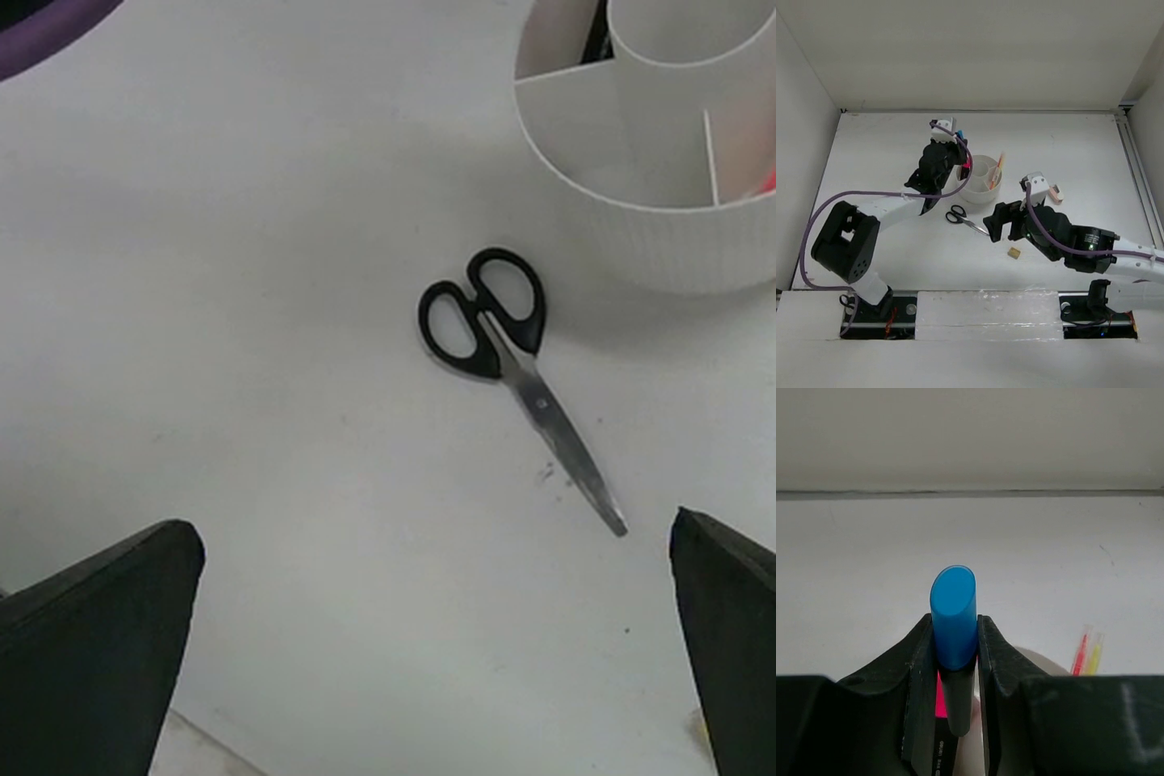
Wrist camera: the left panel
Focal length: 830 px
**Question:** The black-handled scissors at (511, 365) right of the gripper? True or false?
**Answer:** true

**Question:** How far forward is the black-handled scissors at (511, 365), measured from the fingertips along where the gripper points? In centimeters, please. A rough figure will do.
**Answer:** It's 20 centimeters.

